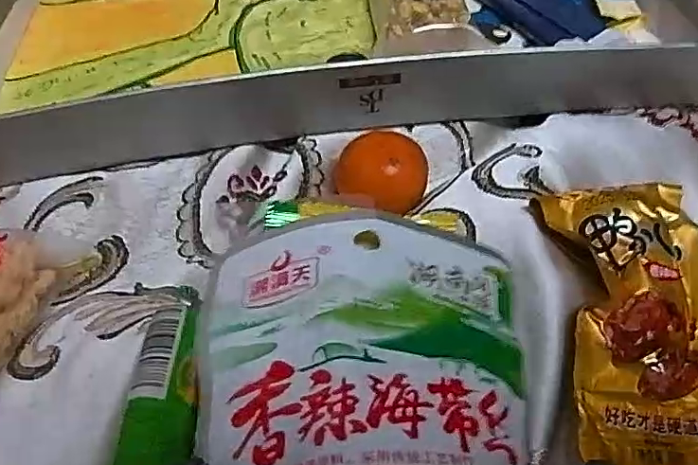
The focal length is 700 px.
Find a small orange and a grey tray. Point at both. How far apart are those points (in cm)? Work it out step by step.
Small orange: at (382, 169), depth ≈ 24.7 cm
Grey tray: at (334, 98), depth ≈ 26.8 cm
Offset in the image plane ≈ 3.8 cm
Depth offset = 26.8 - 24.7 = 2.1 cm
Total distance = √(offset in the image plane² + depth offset²) = √(3.8² + 2.1²) = 4.3 cm
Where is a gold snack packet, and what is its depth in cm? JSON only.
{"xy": [656, 335], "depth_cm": 19.6}
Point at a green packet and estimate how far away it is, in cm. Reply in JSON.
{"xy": [159, 402], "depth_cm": 16.8}
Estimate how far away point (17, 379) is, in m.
0.183
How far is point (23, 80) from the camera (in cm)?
31.4
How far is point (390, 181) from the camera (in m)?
0.247
